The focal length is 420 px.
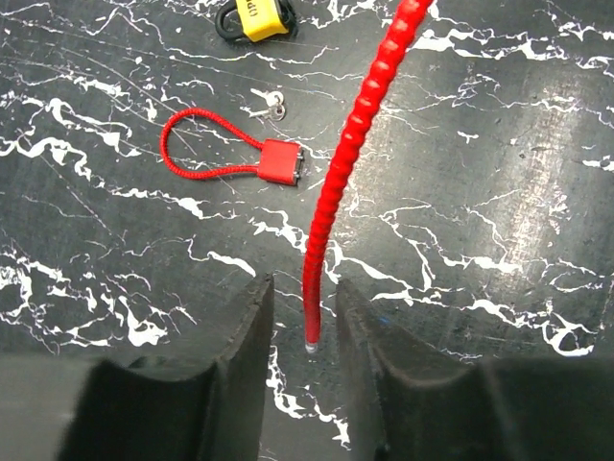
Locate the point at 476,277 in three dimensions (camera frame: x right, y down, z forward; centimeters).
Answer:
(13.2, 3.6, 32.3)

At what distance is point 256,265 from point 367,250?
97mm

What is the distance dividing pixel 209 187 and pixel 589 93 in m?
0.317

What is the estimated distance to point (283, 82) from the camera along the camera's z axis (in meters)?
0.367

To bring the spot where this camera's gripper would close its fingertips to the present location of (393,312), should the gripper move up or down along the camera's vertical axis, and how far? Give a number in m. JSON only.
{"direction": "down", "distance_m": 0.047}

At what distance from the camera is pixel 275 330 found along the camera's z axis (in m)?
0.355

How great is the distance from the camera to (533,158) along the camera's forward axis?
12.56 inches

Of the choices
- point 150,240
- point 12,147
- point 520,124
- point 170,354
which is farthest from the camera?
point 12,147

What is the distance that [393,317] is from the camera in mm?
335

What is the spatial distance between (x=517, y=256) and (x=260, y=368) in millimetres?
276

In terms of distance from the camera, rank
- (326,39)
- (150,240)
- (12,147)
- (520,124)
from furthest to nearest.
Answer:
(12,147)
(150,240)
(326,39)
(520,124)

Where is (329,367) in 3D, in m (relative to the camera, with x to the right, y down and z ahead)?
(0.019, 0.114, 0.343)

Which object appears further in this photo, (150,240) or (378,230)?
(150,240)

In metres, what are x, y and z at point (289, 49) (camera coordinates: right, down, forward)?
(-0.016, -0.160, 0.368)

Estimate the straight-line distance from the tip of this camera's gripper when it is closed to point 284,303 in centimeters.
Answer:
21.1

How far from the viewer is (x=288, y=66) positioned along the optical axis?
36.7cm

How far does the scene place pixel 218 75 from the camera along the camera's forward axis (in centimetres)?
38.1

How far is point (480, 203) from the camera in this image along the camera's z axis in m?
0.326

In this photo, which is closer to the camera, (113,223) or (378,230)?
(378,230)

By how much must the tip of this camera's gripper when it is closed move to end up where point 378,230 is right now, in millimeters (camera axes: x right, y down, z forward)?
(60, -19, 192)

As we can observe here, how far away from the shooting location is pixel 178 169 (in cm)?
37.5

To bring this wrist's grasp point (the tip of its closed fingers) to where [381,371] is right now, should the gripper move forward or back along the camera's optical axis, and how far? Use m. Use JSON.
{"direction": "back", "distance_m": 0.084}

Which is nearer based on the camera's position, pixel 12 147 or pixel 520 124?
pixel 520 124

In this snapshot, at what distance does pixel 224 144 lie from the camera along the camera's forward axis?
37.6cm

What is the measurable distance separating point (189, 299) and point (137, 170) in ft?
0.433

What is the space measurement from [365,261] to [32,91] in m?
0.382
